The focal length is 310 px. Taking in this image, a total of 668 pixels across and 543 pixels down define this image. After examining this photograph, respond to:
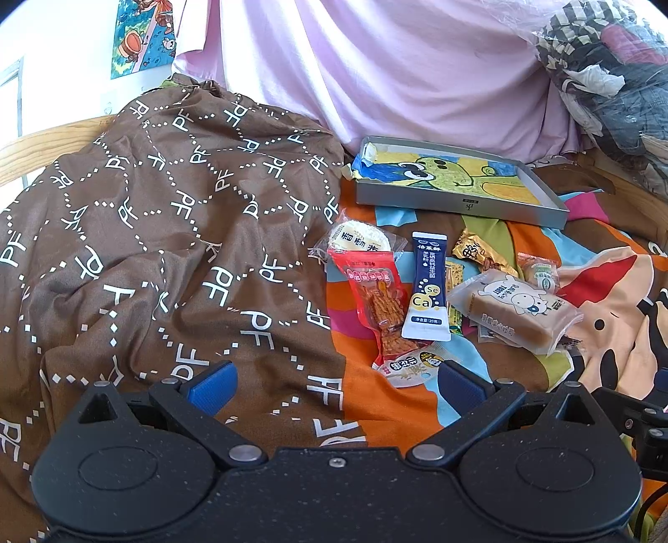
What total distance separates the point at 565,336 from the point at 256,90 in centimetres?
66.3

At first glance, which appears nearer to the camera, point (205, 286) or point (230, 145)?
point (205, 286)

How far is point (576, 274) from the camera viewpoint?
34.2 centimetres

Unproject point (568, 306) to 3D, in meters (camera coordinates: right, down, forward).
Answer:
(0.250, 0.019, 0.269)

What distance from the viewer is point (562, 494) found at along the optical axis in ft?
0.122

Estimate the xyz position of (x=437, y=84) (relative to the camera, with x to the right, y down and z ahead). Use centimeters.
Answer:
(21.3, -43.4, 53.7)

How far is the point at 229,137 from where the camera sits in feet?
1.262

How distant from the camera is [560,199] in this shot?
0.415 m

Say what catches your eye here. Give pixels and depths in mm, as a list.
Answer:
- brown patterned quilt (166,233): 293 mm

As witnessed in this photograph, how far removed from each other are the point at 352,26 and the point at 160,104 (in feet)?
1.394

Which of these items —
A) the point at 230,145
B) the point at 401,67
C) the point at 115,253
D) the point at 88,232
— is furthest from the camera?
the point at 401,67

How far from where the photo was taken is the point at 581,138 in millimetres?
554

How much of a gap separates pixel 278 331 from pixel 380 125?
1.725 feet

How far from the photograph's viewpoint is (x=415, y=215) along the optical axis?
1.451 feet

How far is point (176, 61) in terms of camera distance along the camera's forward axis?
1.559ft

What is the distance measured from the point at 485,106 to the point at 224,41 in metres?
0.572

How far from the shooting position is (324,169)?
418 millimetres

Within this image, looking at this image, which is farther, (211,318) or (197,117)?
(197,117)
